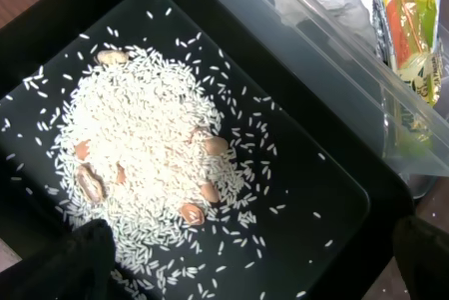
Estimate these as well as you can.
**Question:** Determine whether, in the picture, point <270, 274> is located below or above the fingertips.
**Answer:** below

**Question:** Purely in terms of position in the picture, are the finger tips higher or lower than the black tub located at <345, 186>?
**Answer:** lower

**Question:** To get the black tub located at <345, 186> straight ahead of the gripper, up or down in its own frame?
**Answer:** down

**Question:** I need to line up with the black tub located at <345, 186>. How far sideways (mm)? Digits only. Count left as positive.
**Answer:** -72

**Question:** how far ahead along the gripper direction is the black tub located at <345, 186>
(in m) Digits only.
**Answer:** 0.131

